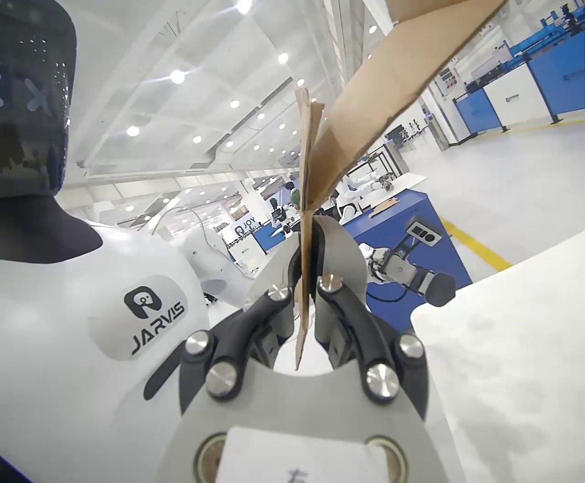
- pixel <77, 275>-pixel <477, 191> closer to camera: pixel <77, 275>
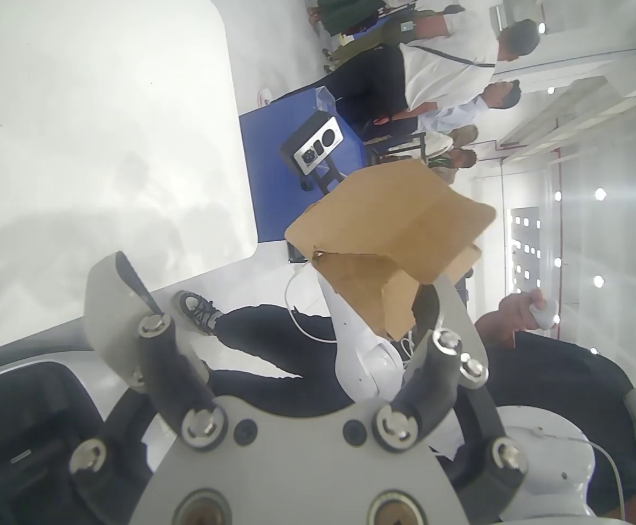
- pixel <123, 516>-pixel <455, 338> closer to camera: pixel <123, 516>
